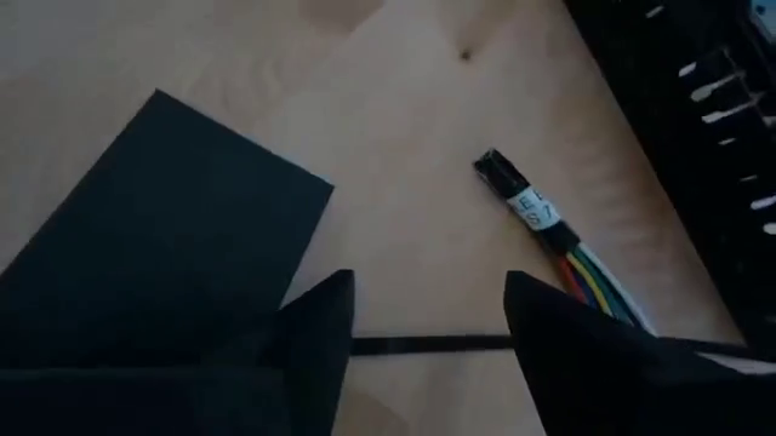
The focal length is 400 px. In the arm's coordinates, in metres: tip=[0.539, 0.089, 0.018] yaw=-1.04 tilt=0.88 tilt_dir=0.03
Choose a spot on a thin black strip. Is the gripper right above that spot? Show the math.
Thin black strip: at (423, 345)
Where the gripper would land: (415, 291)
Error right in the image ≈ 0.003 m
Error up in the image ≈ -0.015 m
Image right, in the arm's axes = (cos(yaw), sin(yaw)) = (cos(-1.04), sin(-1.04)) = (0.506, -0.862)
Image up, in the arm's axes = (-sin(yaw), cos(yaw)) = (0.862, 0.506)
Move = error right * image right + error up * image up = 0.003 * (0.506, -0.862) + (-0.015) * (0.862, 0.506) = (-0.011, -0.010) m
Goal = tip + move = (0.539, 0.089) + (-0.011, -0.010) = (0.528, 0.079) m
Distance to move = sqrt((-0.011)^2 + (-0.010)^2) = 0.015 m
Lined up (within 0.02 m)? 0.015 < 0.02, so yes
